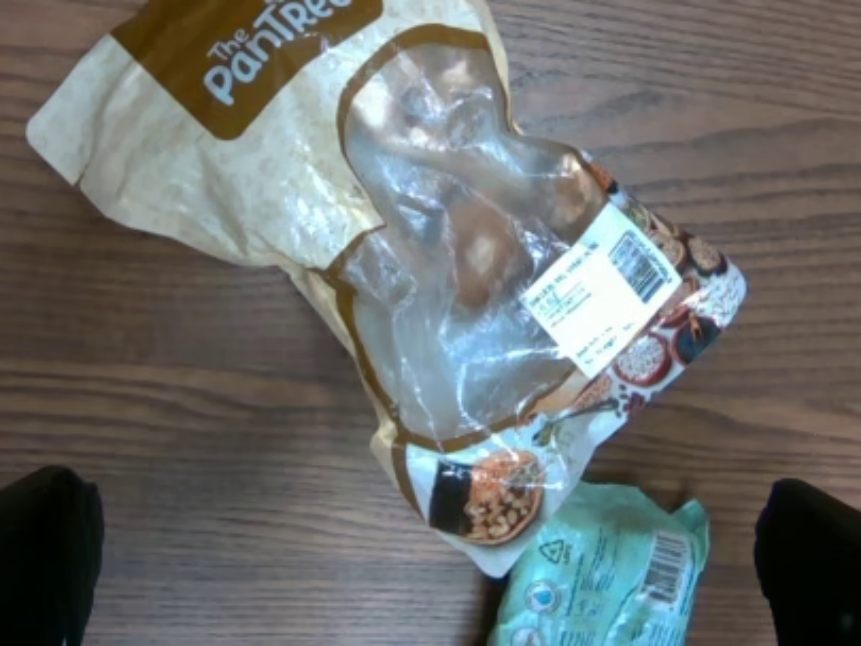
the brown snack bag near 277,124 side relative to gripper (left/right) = left
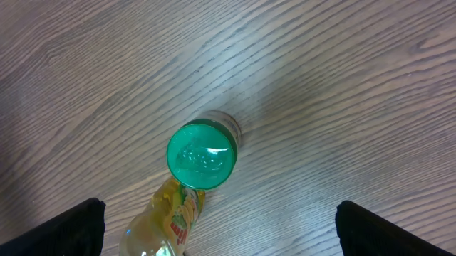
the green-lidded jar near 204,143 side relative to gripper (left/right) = left
